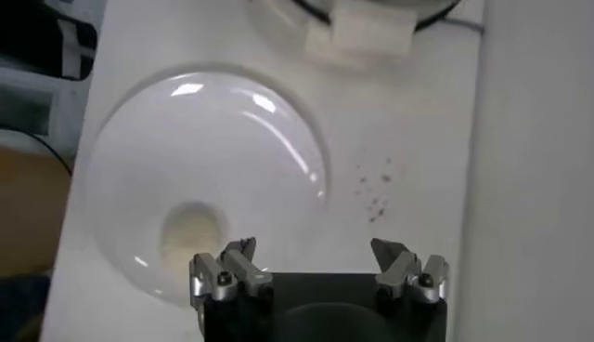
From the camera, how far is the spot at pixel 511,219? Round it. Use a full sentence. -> In this image, the depth of the spot at pixel 511,219 is roughly 43 cm.
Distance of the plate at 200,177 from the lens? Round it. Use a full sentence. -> In this image, the depth of the plate at 200,177 is roughly 43 cm.
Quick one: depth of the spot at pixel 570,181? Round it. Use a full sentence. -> The depth of the spot at pixel 570,181 is 36 cm.
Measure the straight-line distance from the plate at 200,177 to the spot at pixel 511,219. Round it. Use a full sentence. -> As the crow flies, the plate at 200,177 to the spot at pixel 511,219 is 45 cm.
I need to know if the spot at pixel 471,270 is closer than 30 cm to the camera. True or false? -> False
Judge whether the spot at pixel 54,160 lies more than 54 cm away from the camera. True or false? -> True
